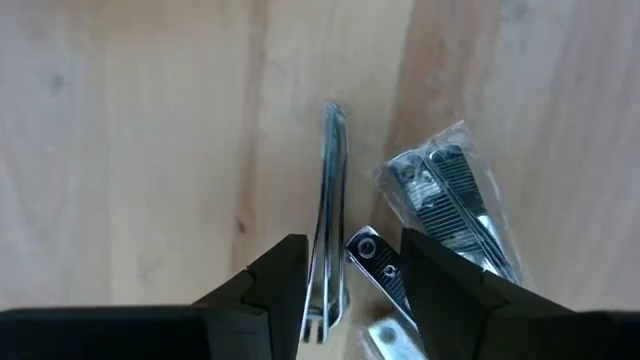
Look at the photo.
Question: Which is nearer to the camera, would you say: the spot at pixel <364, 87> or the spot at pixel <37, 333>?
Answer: spot at pixel <37, 333>

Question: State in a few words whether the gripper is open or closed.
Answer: It is open.

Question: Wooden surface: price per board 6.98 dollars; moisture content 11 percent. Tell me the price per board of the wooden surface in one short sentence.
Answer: The price per board is 6.98 dollars.

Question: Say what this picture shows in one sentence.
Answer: Several shiny metal nail clippers, some in clear plastic wrapping, lie on a pale wooden surface beneath two black gripper fingers.

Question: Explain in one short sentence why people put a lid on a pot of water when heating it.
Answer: A lid traps heat, so the water boils sooner.

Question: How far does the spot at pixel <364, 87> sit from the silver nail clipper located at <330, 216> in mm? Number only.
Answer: 43

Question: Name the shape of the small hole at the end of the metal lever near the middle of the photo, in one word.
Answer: Round

